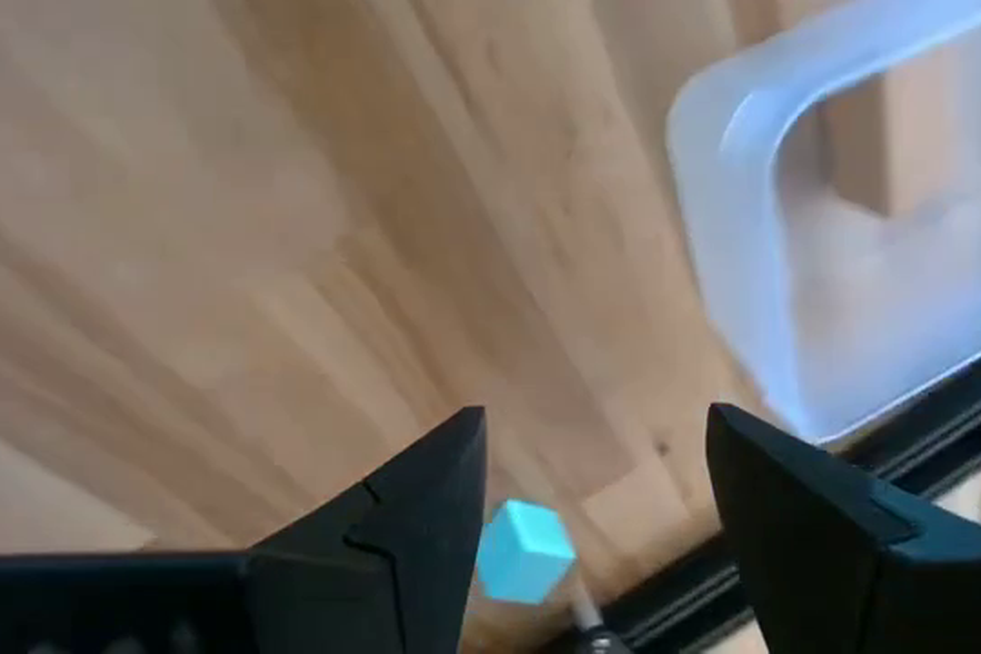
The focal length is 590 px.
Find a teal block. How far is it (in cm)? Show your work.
Location: (525, 554)
Edge pixels: (514, 602), (538, 505)
Size in pixels = sqrt((538 - 514)**2 + (602 - 505)**2) = 100 px
True size ~ 4.2 cm
Depth = focal length * true size / size in pixels = 590 * 4.2 / 100 = 24.8 cm
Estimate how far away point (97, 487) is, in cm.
19.9
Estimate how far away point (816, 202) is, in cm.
24.9
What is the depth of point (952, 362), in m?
0.212
